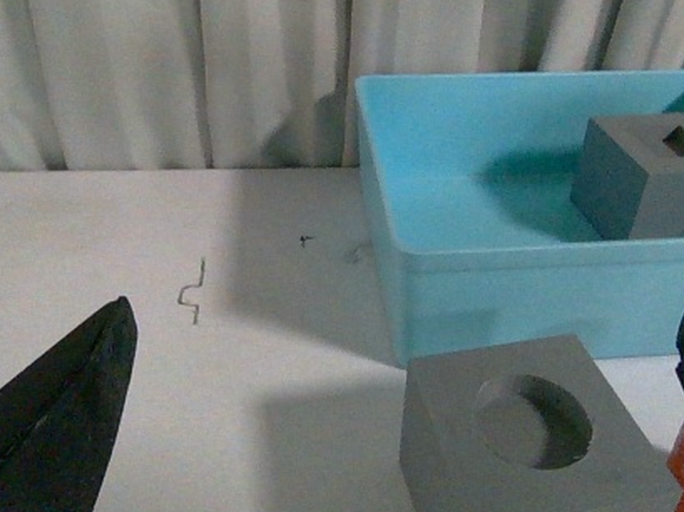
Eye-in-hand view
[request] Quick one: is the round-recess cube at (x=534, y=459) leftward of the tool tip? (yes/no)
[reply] No
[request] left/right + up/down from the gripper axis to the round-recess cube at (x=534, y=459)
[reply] Right 80 mm, down 187 mm
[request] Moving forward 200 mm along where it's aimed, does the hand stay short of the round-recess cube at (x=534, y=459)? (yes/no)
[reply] No
